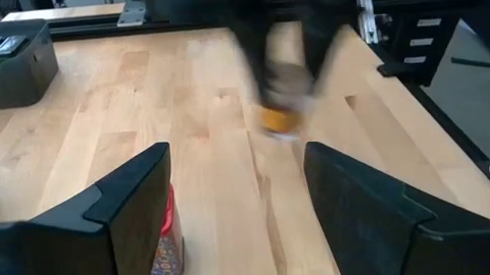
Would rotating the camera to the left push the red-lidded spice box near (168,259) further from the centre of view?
No.
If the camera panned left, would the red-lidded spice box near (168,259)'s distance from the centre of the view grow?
No.
